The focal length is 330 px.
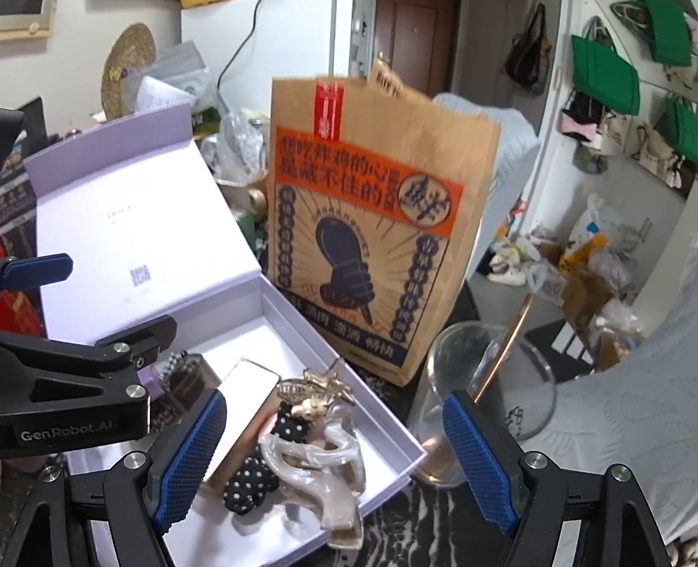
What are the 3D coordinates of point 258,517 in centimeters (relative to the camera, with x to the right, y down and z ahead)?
(-6.3, 16.5, 18.2)

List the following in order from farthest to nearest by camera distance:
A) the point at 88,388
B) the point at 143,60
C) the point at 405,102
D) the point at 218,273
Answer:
the point at 143,60 > the point at 218,273 > the point at 405,102 > the point at 88,388

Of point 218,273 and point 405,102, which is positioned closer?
point 405,102

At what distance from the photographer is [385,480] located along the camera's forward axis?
0.212 meters

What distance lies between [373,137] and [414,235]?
2.63 inches

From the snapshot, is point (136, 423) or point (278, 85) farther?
point (278, 85)

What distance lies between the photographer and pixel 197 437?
0.084 meters

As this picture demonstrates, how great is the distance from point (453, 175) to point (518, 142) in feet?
1.015

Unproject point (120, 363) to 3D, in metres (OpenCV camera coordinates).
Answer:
(-0.086, 0.029, 0.099)

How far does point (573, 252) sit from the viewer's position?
1.554 metres

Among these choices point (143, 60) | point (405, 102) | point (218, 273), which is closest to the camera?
point (405, 102)

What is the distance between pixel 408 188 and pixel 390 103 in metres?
0.052

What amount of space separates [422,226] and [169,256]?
22.9 cm

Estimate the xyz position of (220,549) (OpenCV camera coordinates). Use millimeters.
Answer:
(-87, 183, 158)

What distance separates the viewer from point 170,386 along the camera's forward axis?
0.689 ft

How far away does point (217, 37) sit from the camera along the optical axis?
27.05 inches

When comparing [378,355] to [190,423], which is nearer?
[190,423]

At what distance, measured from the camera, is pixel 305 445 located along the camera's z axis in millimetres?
186

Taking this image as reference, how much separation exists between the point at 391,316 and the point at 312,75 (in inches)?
32.75

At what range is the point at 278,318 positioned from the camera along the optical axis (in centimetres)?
30.2

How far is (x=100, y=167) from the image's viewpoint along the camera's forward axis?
0.957ft

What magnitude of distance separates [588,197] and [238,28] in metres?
1.917

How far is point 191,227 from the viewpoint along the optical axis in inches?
11.77
